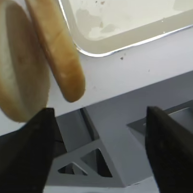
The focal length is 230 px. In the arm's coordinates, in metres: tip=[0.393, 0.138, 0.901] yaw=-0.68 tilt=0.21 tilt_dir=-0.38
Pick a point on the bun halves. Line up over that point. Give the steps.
Bun halves: pixel (33, 53)
Going straight down, the gripper lands at: (88, 92)
Gap right in the picture ≈ -0.037 m
Gap up in the picture ≈ 0.019 m
Picture right, in the arm's axes = (cos(yaw), sin(yaw)) = (cos(-0.68), sin(-0.68)) = (0.778, -0.629)
Picture up, in the arm's axes = (-sin(yaw), cos(yaw)) = (0.629, 0.778)
Move = gap right × picture right + gap up × picture up = -0.037 × (0.778, -0.629) + 0.019 × (0.629, 0.778) = (-0.017, 0.038) m
New position = tip + move = (0.393, 0.138) + (-0.017, 0.038) = (0.376, 0.176) m
Length of the move = √((-0.017)² + 0.038²) = 0.042 m
Lined up before moving (within 0.02 m)? 0.042 ≥ 0.02, so no
